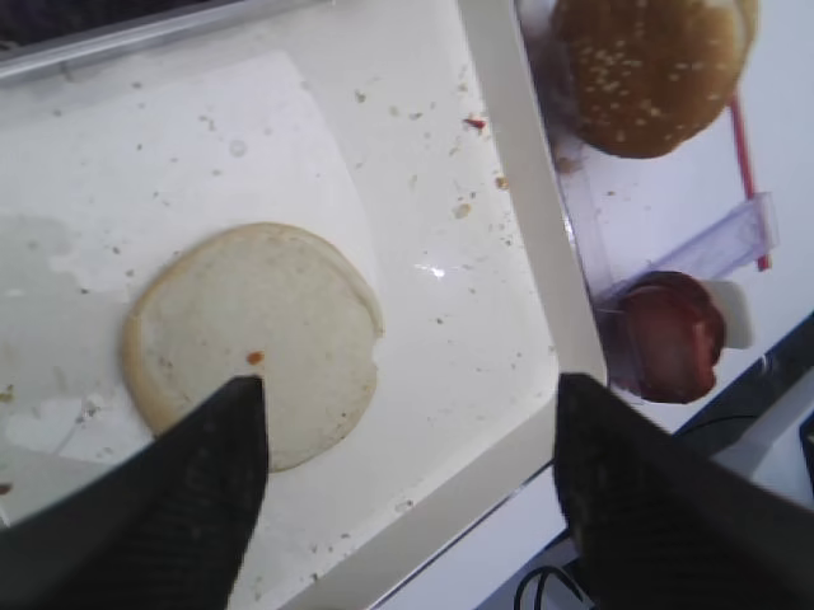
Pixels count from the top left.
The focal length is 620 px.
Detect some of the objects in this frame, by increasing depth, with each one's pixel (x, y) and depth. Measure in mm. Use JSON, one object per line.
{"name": "round flat dough", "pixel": [280, 304], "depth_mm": 242}
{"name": "white tray", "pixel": [408, 137], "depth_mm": 267}
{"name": "dark red round object", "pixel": [676, 333], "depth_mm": 284}
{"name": "red stick", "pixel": [742, 146], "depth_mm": 395}
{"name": "clear plastic piece", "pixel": [747, 234], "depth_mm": 401}

